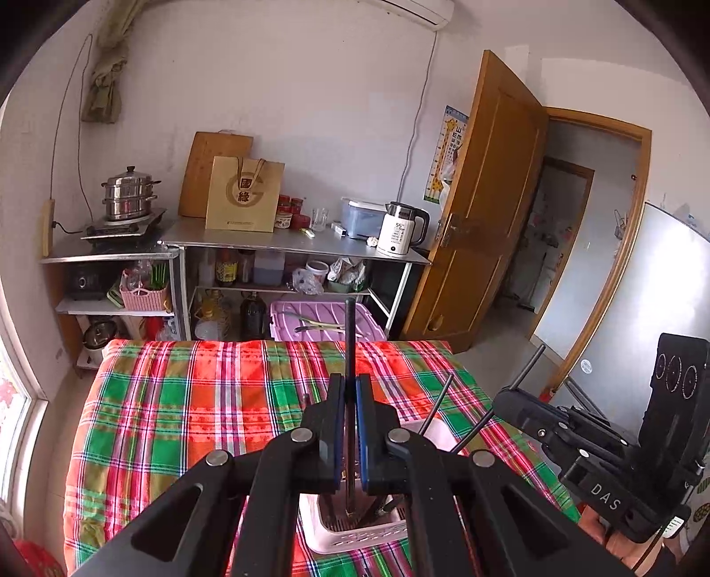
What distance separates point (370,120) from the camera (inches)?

About 48.7 in from the camera.

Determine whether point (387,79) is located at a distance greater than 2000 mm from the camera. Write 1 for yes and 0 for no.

0

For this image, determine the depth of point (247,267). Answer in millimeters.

Maybe 1325 mm.

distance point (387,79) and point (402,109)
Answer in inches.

Somewhere around 8.4 in.

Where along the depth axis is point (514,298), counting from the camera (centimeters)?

The depth is 332.9 cm.

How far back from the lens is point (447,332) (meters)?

Its depth is about 1.741 m.

